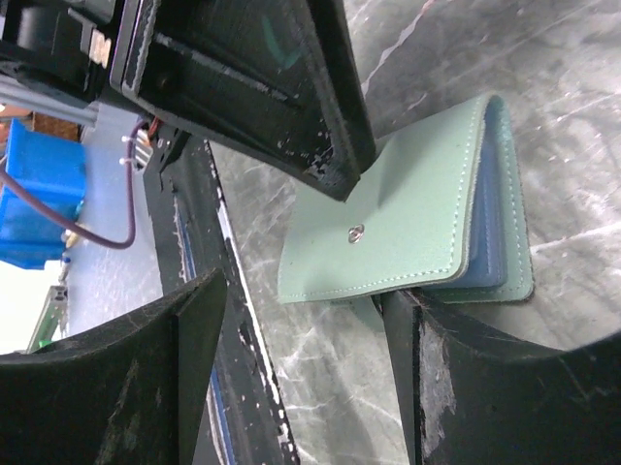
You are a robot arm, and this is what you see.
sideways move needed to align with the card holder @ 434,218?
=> 3.9 centimeters to the right
